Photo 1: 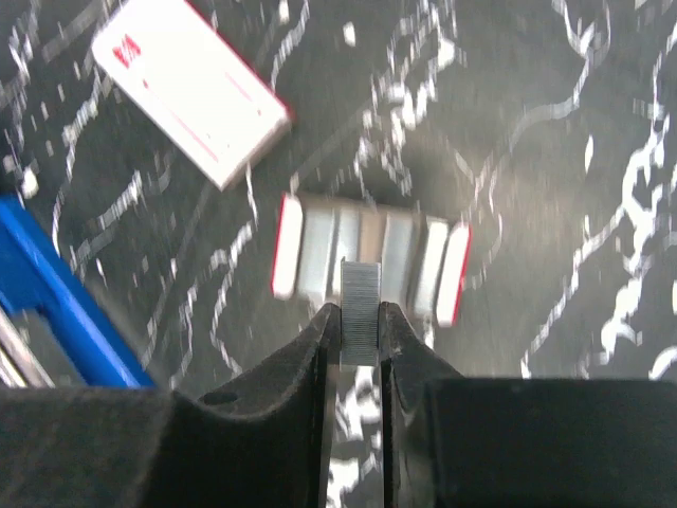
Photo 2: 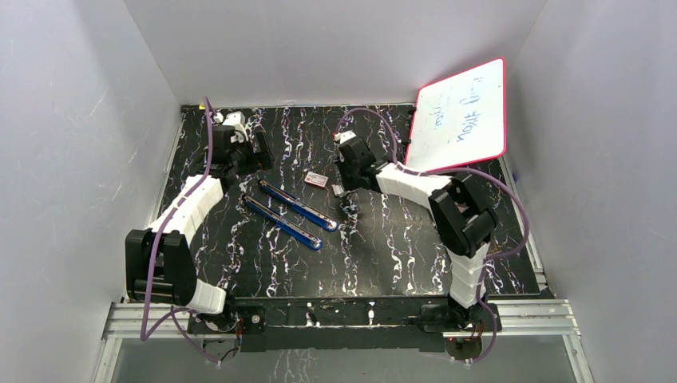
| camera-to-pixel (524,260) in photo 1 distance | 178 mm |
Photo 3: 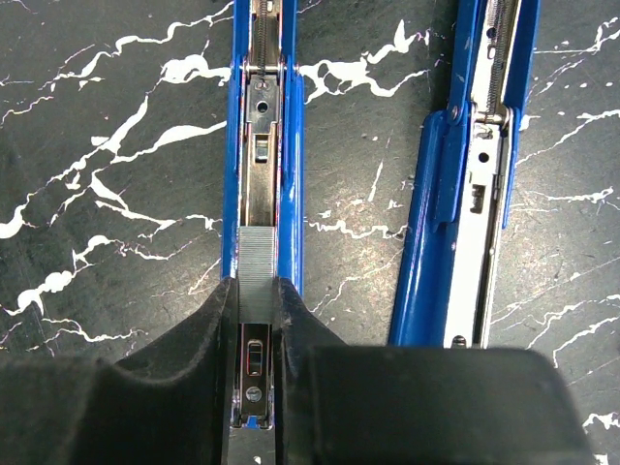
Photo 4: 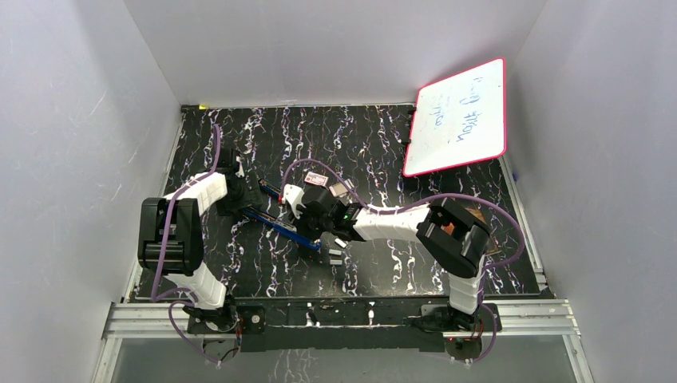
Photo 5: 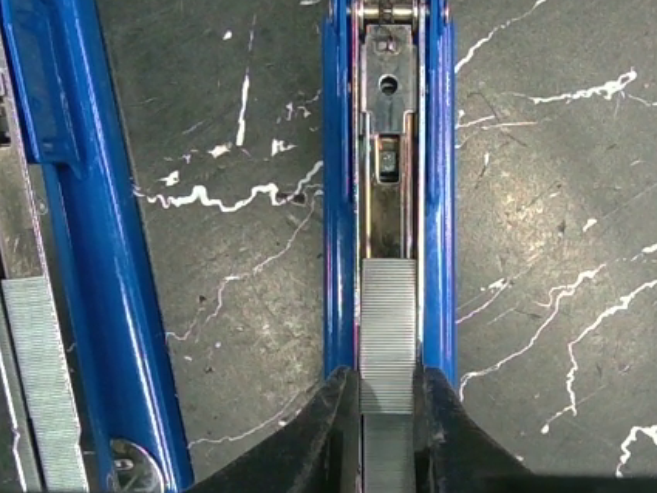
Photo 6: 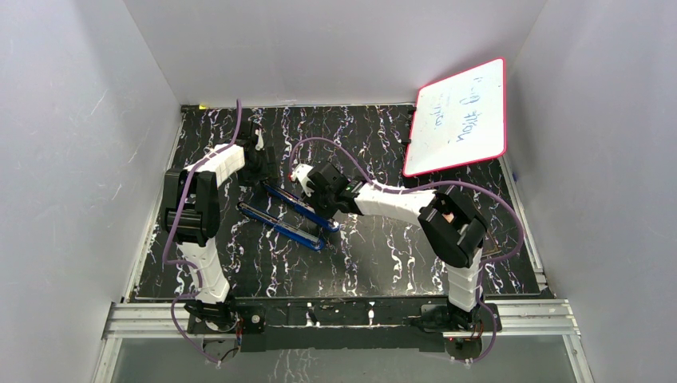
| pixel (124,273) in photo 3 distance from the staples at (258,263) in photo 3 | 75 mm |
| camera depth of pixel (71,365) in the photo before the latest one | 165 mm |
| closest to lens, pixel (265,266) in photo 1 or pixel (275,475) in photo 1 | pixel (275,475) in photo 1 |
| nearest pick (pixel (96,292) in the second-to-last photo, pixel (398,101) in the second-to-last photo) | pixel (398,101) in the second-to-last photo |
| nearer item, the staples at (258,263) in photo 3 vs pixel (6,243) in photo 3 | the staples at (258,263) in photo 3 |
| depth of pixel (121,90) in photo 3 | 180 mm |
